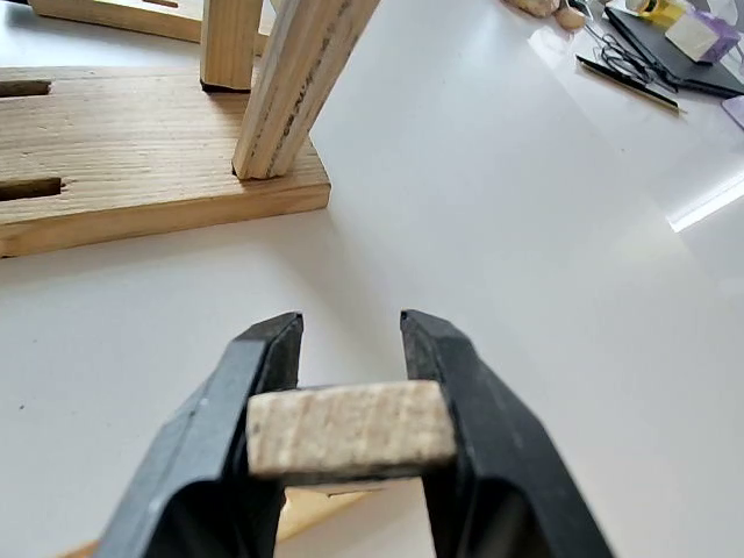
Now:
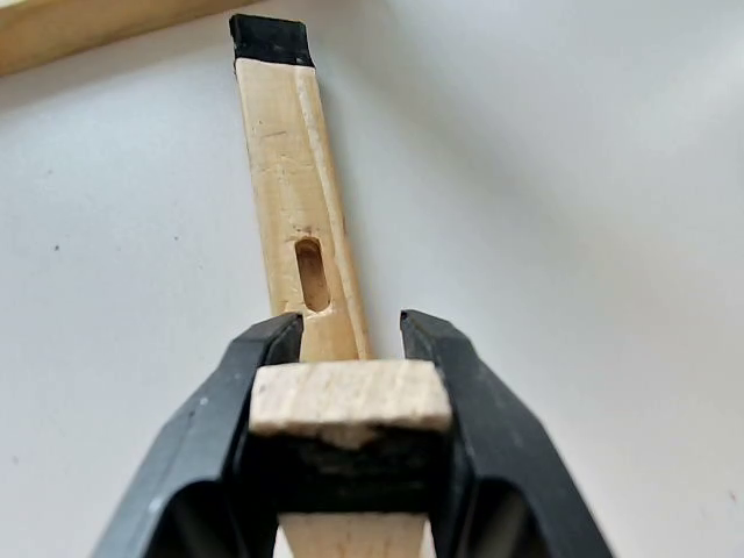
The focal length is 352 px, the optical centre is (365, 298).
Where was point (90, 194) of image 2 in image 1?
[62, 366]
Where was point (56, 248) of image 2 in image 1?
[23, 410]
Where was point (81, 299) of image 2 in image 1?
[33, 458]
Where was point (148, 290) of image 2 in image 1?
[88, 456]
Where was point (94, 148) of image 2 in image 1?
[76, 326]
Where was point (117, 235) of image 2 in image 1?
[76, 404]
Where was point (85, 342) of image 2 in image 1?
[27, 497]
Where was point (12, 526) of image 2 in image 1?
out of view
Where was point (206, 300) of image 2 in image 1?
[134, 469]
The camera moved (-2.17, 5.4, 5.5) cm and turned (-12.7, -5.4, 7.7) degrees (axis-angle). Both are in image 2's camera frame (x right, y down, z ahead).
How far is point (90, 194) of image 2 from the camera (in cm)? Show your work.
Same point in image 1: (62, 366)
Lens distortion: small
Without the rotation = (62, 366) rotated by (12.7, 5.4, -7.7) degrees = (128, 319)
Disparity in y = 319 - 194 = 125 px
Pixels from centre = 319 - 298 = 21 px
Depth = (focal length * move down - pixels from centre * move ahead) / disparity = (352 * 5.4 - 21 * 5.5) / 125 = (1900.8 - 115.5) / 125 = 1785.3 / 125 = 14.3 cm
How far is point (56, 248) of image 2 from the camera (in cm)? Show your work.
Same point in image 1: (23, 410)
Lens distortion: small
Without the rotation = (23, 410) rotated by (12.7, 5.4, -7.7) degrees = (108, 360)
Disparity in y = 360 - 248 = 112 px
Pixels from centre = 360 - 298 = 62 px
Depth = (focal length * move down - pixels from centre * move ahead) / disparity = (352 * 5.4 - 62 * 5.5) / 112 = (1900.8 - 341) / 112 = 1559.8 / 112 = 13.9 cm
